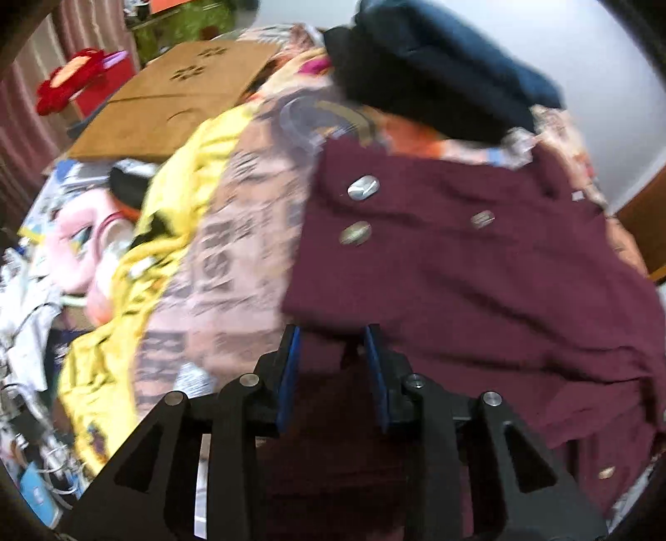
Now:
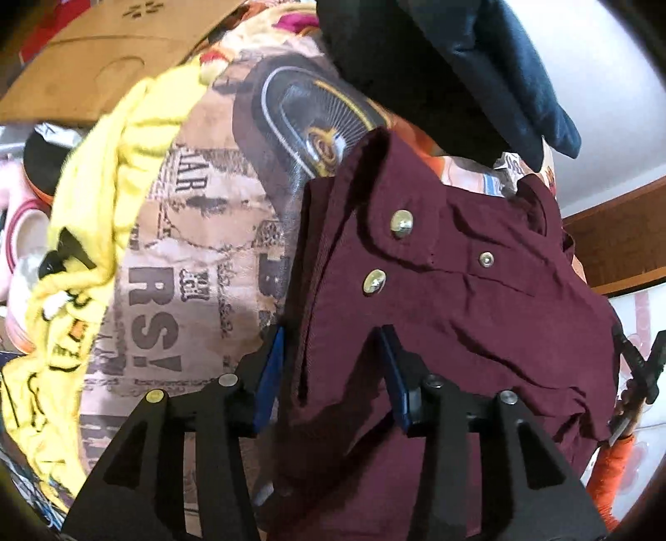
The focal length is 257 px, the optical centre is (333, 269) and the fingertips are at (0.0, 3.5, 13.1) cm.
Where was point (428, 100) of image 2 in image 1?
[415, 97]
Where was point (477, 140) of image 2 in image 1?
[471, 120]
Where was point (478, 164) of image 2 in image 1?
[484, 143]
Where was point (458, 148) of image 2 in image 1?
[461, 133]
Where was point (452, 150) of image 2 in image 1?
[455, 135]
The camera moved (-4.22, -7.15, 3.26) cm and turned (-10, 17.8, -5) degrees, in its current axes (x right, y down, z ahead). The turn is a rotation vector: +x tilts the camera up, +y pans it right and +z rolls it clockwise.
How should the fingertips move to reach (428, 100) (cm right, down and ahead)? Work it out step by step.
Match in image 1: (415, 97)
Lens distortion: significant, but it mostly cancels in the depth
With the camera's turn undone = (415, 97) rotated by (10, -17.8, 5) degrees = (355, 42)
Shift in x = 355 - 428 = -73 px
Pixels from centre = 355 - 333 = 22 px
Depth = (focal length * move right - pixels from centre * move ahead) / shift = (257 * (-4.22) - 22 * 3.26) / (-73) = (-1084.54 - 71.72) / (-73) = -1156.26 / (-73) = 15.8 cm
Right of the camera ≈ 7.5 cm
Down from the camera ≈ -13.2 cm
Offset = (right, down, depth) - fingertips = (7.5, -13.2, 15.8) - (0.0, 3.5, 13.1) = (7.5, -16.7, 2.7) cm
Between the fingers? no
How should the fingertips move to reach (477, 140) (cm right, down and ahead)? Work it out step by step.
Match in image 1: (471, 120)
Lens distortion: too large to triangulate
Depth by eye ≈ 20.6 cm
Right of the camera ≈ 14.6 cm
Down from the camera ≈ -13.1 cm
Offset = (right, down, depth) - fingertips = (14.6, -13.1, 20.6) - (0.0, 3.5, 13.1) = (14.6, -16.6, 7.5) cm
Between the fingers? no
